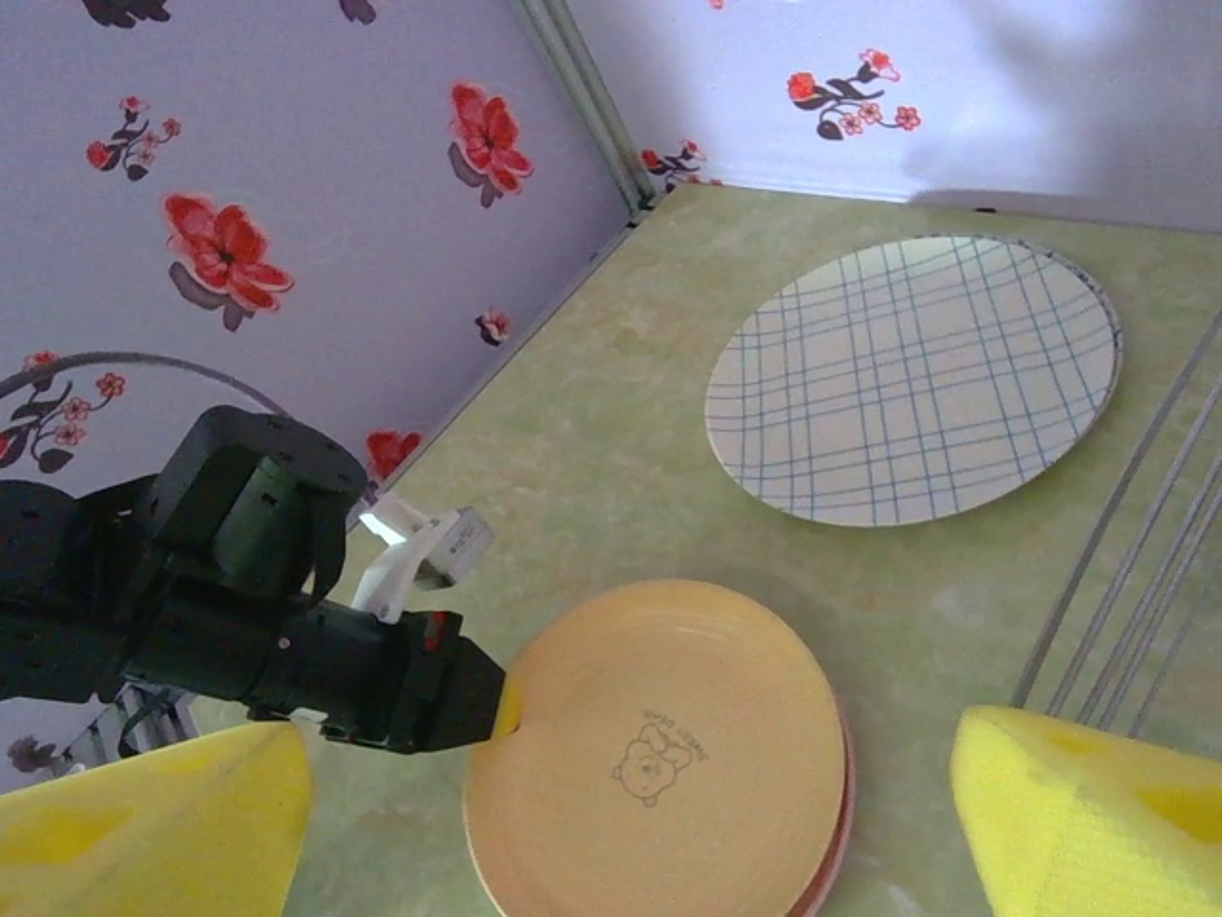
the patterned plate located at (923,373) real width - 25.5 cm
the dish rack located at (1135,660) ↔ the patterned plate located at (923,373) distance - 20.8 cm
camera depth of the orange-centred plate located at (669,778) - 39.3 cm
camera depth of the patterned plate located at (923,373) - 48.4 cm
